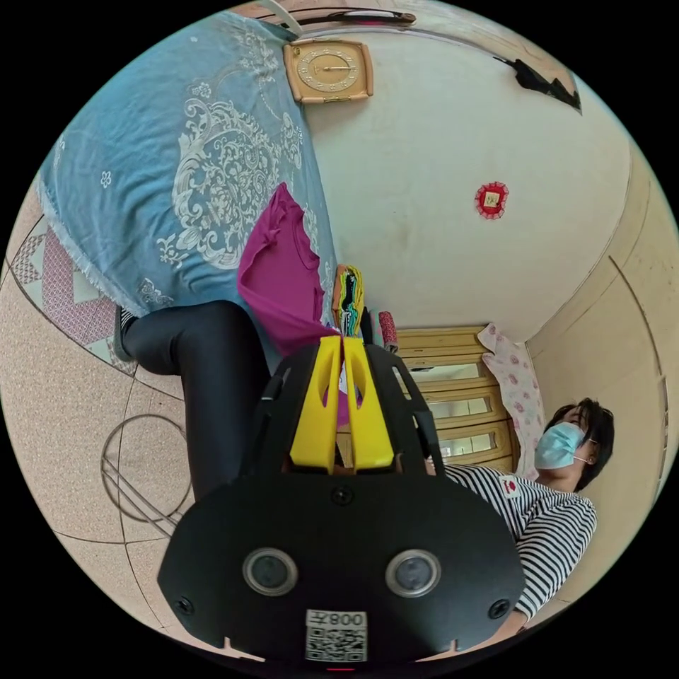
how far away is the point at <419, 297> from the camera in this shot
I need it in feet. Tell me briefly. It's 6.2 feet away.
how far away is the point at <496, 248> from the camera in this shot
I need it in feet. Tell me briefly. It's 4.1 feet away.
how far away is the point at <362, 213> from the camera in this shot
I need it in feet. Tell me briefly. It's 3.8 feet away.
how far away is the point at <368, 204> from the camera in this shot
I need it in feet. Tell me briefly. It's 3.6 feet away.
how far away is the point at <465, 451> from the camera in this shot
I need it in feet. Tell me briefly. It's 5.5 feet away.
how far away is the point at <458, 367> from the camera in this shot
I need it in feet. Tell me briefly. It's 6.7 feet away.
what is distance of the point at <212, 295> to the camera
I need it in feet. Tell me briefly. 1.0 feet or so.
